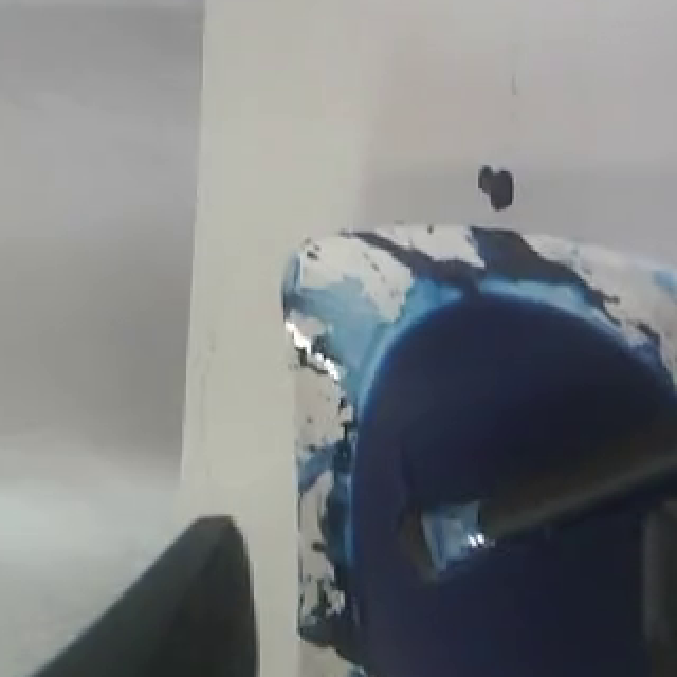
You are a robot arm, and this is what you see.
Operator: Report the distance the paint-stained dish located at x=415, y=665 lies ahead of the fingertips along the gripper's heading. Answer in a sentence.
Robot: The forward offset of the paint-stained dish located at x=415, y=665 from the gripper's fingertips along the gripper's axis is 18.0 cm.
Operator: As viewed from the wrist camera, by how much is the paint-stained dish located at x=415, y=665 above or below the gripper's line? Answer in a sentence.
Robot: For the arm to point straight at the paint-stained dish located at x=415, y=665, its up/down shift in the gripper's own frame is 15.4 cm down.
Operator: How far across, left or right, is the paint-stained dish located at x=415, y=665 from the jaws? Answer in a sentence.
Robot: Lining my fingers up with the paint-stained dish located at x=415, y=665 takes a sideways move of 0.3 cm left.
